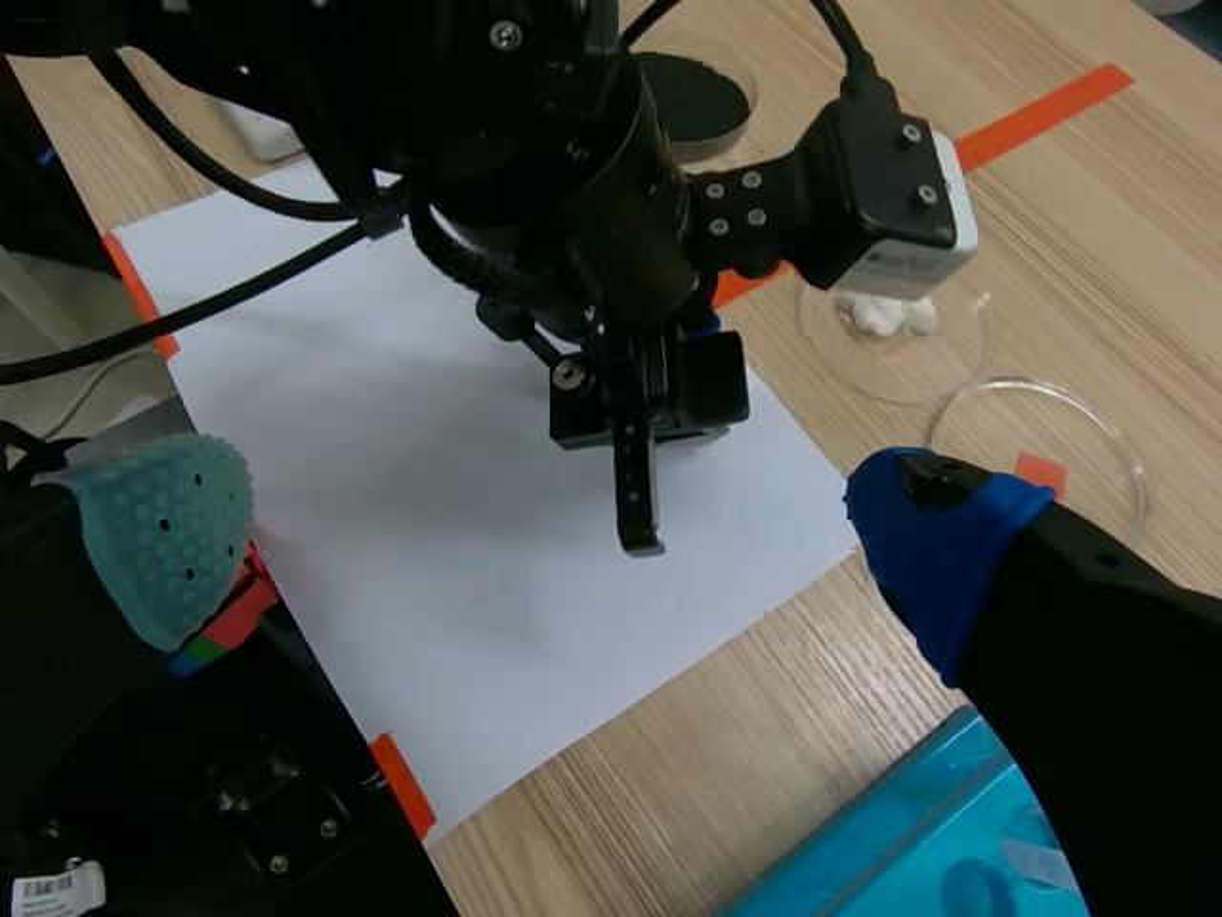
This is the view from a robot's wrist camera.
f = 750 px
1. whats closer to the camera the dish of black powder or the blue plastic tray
the blue plastic tray
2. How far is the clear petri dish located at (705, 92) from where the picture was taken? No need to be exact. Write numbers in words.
forty centimetres
